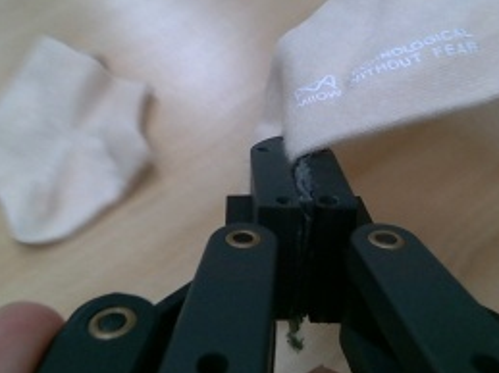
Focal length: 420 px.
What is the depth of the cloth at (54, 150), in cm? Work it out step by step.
Actual size ≈ 8.5 cm
Opposite edges: (4, 211), (114, 78)
Size in pixels = √((114 - 4)² + (211 - 78)²) = 173 px
Depth = focal length × actual size / size in pixels = 420 × 8.5 / 173 = 20.6 cm
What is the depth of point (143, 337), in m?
0.055
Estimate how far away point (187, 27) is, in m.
0.252
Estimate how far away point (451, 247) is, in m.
0.134
